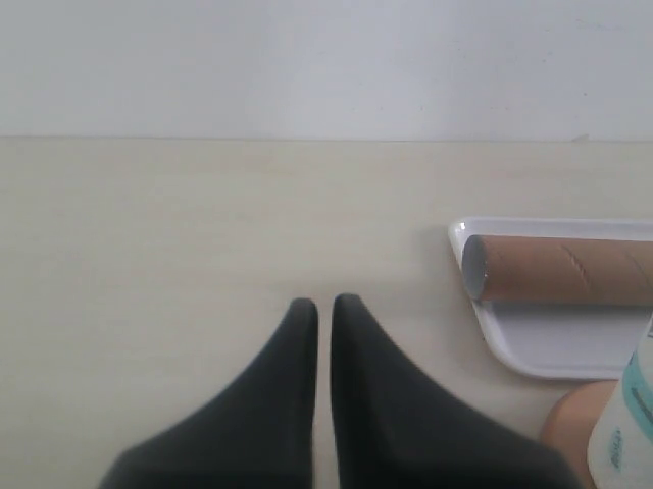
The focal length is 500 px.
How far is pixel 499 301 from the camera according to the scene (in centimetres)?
39.1

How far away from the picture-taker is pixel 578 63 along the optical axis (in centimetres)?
63.1

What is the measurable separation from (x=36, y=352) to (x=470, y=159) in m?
0.509

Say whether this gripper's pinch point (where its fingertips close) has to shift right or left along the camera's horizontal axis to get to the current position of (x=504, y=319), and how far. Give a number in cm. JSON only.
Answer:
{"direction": "right", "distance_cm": 13.8}

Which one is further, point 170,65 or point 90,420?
point 170,65

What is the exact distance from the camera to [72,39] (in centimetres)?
60.6

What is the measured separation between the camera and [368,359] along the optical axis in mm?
86

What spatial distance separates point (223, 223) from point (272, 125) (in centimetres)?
21.3

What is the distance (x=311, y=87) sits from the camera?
2.104ft

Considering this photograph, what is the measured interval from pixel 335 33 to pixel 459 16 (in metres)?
0.148

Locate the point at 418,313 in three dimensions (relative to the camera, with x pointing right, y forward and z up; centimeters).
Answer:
(7.4, 39.7, -7.2)

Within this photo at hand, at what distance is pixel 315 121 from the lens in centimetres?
66.7

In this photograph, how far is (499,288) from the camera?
1.244 feet

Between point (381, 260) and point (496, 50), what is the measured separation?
13.25 inches

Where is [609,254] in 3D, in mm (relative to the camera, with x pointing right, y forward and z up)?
(216, 383, -25)

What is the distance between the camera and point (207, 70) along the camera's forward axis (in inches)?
24.76

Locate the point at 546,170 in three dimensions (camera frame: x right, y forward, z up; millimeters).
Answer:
(268, 612, 62)

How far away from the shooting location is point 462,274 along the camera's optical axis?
42.6 cm

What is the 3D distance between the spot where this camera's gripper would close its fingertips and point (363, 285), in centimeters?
30.8

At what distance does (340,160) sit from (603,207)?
0.298 meters

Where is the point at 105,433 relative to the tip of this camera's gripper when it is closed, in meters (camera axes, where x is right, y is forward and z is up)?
(-0.133, 0.185, -0.096)

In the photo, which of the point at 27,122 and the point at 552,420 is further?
the point at 27,122

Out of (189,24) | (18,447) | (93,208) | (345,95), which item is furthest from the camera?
(345,95)

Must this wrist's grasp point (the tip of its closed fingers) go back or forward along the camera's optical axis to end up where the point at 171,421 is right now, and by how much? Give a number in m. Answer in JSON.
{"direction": "forward", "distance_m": 0.193}

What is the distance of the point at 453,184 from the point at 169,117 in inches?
14.68

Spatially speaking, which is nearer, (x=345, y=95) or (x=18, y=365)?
(x=18, y=365)

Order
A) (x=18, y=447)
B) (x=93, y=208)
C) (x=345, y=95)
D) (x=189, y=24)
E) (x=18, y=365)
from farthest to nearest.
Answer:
(x=345, y=95)
(x=189, y=24)
(x=93, y=208)
(x=18, y=365)
(x=18, y=447)
